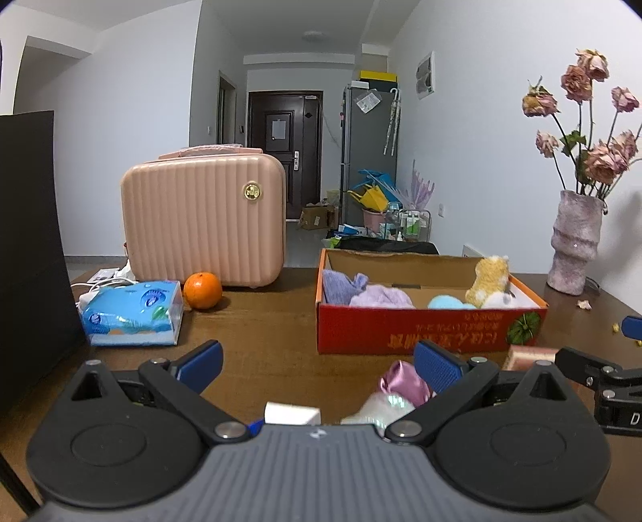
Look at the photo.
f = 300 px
Which is at less depth: pixel (387, 137) or pixel (168, 298)? Answer in JSON.
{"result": "pixel (168, 298)"}
Which is at less depth: pixel (204, 86) or pixel (228, 133)? Answer in JSON.
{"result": "pixel (204, 86)"}
Which is at less depth: pixel (515, 338) or pixel (85, 161)? Answer in JSON.
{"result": "pixel (515, 338)"}
Check whether the distance from the camera to pixel (123, 255) is below 4.9 meters. Answer in JSON.
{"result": true}
What's the straight distance from pixel (228, 133) over to pixel (168, 298)? Answer in metres. A rough figure will do. Answer in JSON.
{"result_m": 3.9}
